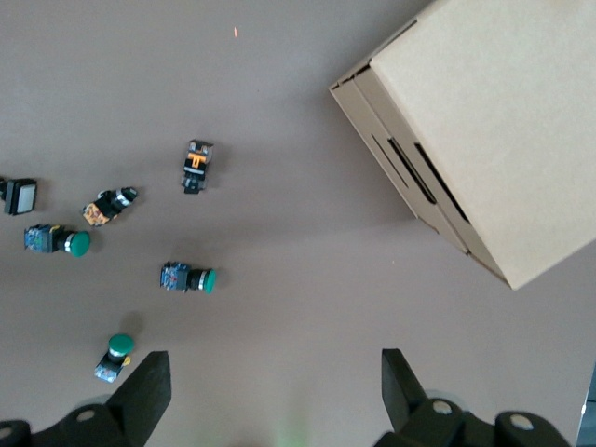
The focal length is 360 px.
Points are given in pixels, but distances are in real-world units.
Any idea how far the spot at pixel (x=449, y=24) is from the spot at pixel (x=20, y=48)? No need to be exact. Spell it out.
Twenty-one inches.
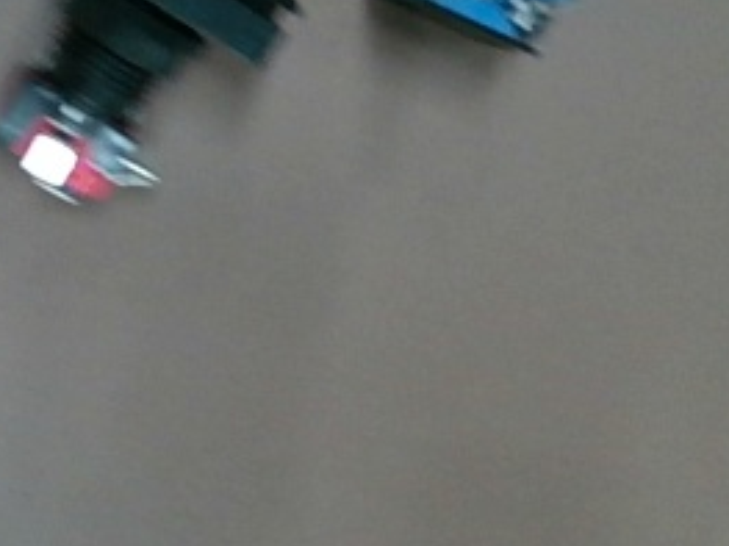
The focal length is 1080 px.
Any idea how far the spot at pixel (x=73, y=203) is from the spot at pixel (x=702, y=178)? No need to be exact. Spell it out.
Six inches.
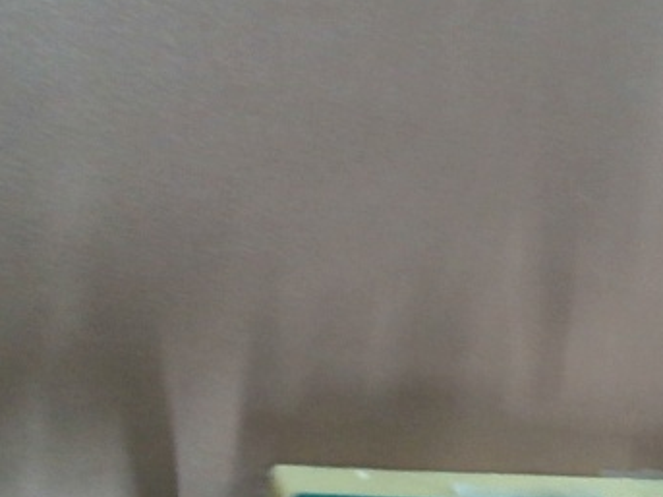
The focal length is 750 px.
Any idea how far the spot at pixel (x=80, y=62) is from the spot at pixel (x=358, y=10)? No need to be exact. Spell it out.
Two inches.
